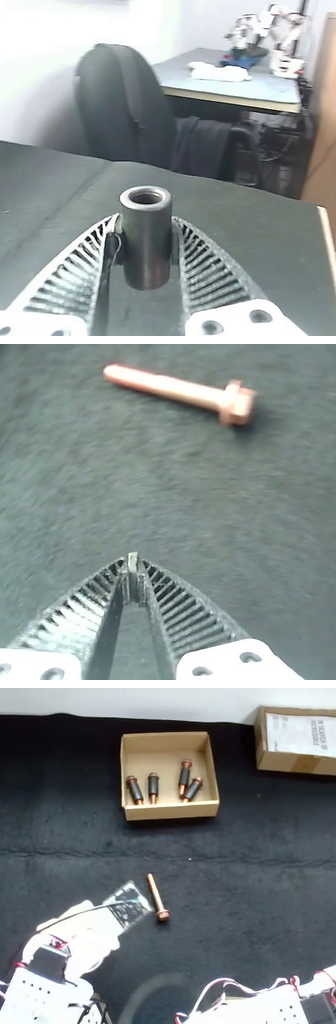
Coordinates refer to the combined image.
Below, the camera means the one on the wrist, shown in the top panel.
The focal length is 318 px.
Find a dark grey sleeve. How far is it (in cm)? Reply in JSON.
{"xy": [146, 234], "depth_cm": 11.4}
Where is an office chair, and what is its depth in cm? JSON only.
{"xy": [121, 104], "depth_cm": 55.4}
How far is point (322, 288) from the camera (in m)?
0.278
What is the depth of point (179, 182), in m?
0.423
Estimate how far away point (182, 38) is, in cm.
146.0
